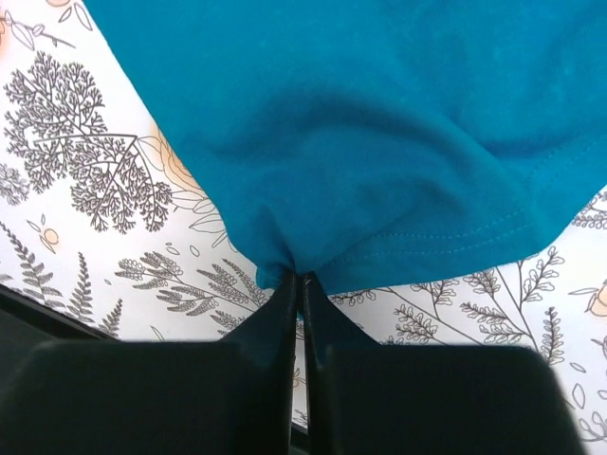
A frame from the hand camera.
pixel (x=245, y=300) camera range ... 16 cm
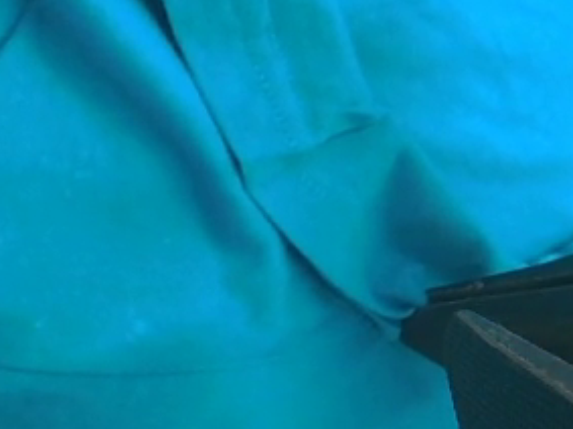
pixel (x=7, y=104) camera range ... 15 cm
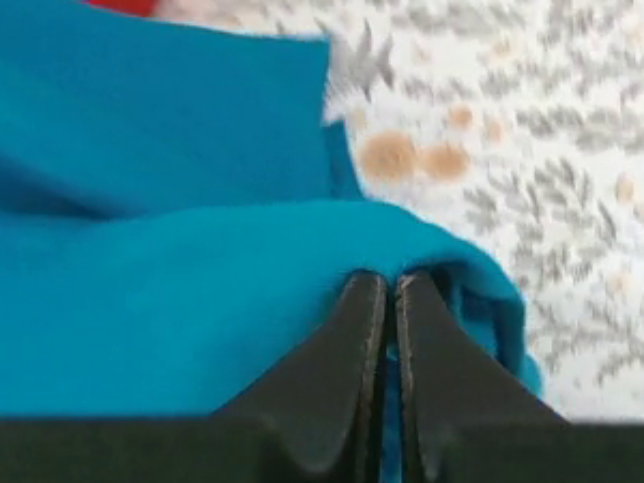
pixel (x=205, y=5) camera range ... 70 cm
